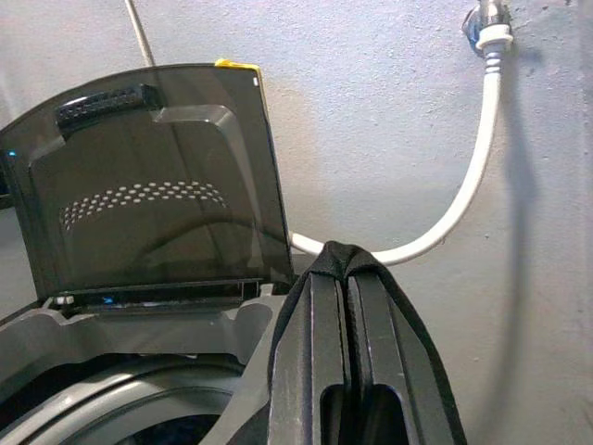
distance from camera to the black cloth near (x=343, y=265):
3.7 inches
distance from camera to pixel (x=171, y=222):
19.1 inches
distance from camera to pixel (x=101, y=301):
21.3 inches
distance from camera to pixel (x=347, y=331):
3.2 inches
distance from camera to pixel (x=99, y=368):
22.0 inches
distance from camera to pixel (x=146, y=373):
21.9 inches
